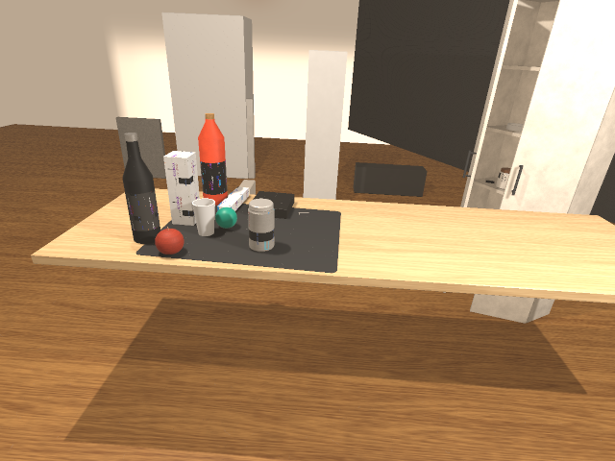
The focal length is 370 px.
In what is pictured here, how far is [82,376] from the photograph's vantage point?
4.713 feet

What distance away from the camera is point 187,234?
1.107m

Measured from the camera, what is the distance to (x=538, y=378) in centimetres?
152.1

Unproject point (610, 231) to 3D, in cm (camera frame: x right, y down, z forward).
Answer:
(103.9, 0.5, 126.2)

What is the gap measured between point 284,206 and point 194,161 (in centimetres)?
32.2

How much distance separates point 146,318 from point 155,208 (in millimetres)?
934

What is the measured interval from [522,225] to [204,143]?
1.128 metres

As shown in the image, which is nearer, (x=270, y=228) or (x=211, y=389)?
(x=270, y=228)

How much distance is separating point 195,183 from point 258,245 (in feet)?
1.035

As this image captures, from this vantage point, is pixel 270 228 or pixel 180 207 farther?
pixel 180 207

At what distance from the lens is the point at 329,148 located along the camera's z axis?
2748mm

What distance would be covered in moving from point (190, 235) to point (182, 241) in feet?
0.388

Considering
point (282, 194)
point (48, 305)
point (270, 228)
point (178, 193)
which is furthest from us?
point (48, 305)

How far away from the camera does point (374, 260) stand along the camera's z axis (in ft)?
3.333

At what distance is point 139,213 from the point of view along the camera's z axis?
100.5cm

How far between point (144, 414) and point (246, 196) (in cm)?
85.5

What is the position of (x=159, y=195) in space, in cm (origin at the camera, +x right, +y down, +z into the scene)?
(-55.8, -13.3, 139.3)

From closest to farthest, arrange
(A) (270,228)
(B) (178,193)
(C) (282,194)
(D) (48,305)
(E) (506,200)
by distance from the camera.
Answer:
1. (A) (270,228)
2. (B) (178,193)
3. (C) (282,194)
4. (E) (506,200)
5. (D) (48,305)

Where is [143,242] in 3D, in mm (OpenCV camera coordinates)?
(-464, 34, 1043)

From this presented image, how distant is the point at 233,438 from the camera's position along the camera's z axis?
1.232 meters

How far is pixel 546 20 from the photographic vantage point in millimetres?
1708

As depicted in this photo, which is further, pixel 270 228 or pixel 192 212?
pixel 192 212

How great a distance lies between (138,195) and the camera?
98.3 cm
